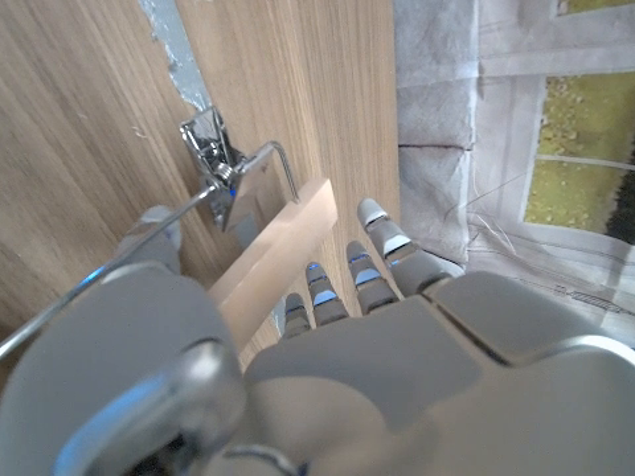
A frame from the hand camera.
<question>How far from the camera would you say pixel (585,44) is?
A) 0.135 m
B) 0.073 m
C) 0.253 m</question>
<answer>C</answer>
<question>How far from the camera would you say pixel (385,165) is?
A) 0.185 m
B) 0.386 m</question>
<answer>B</answer>
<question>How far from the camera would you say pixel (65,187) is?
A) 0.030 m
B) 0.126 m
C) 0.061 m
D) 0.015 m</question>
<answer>B</answer>
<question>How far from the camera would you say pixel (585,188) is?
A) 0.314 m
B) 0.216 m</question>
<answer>A</answer>
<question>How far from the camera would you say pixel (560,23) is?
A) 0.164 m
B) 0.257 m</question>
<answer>B</answer>
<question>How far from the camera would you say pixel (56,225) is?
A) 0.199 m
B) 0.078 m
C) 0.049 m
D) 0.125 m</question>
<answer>D</answer>
